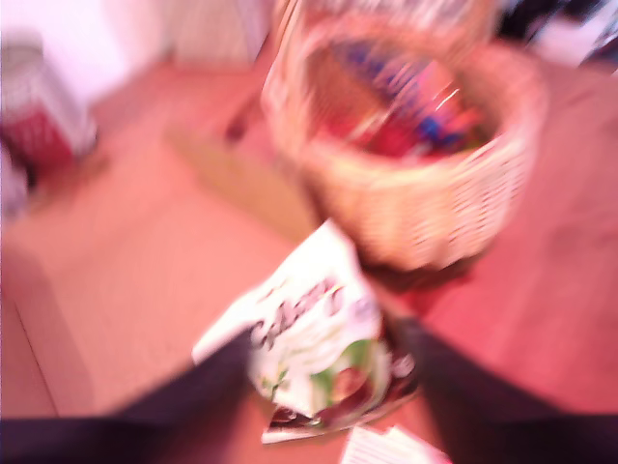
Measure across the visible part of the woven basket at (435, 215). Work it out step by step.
Real size ≈ 21.3 cm
Edges: (404, 21), (404, 269)
Size in pixels = 269 - 21 = 248 px
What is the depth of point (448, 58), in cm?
35.9
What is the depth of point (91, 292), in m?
0.332
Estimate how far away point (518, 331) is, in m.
0.324
